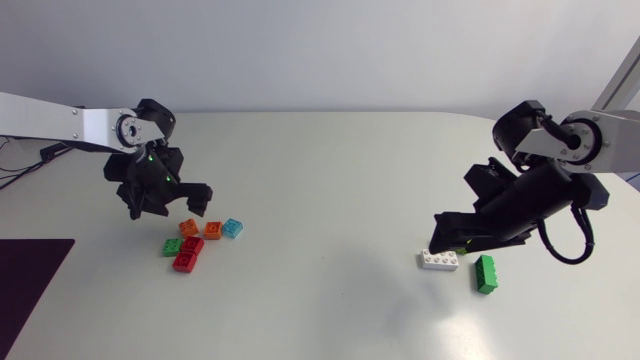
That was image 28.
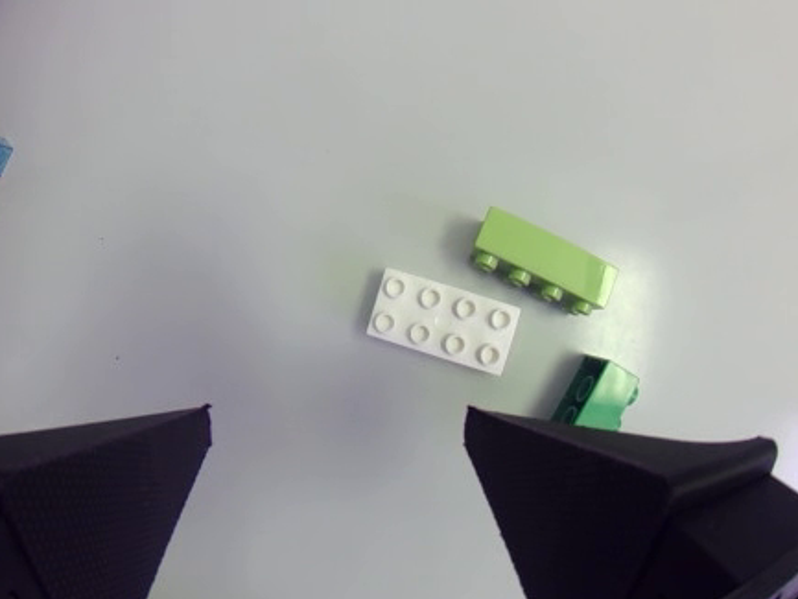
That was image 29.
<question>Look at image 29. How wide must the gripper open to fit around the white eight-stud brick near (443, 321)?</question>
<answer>I'd estimate 30 millimeters.</answer>
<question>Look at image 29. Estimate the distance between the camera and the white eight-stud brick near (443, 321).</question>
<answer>Around 177 millimeters.</answer>
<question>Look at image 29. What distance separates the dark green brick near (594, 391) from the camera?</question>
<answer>The depth is 150 millimeters.</answer>
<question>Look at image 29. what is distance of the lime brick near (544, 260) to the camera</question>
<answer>157 millimeters from the camera.</answer>
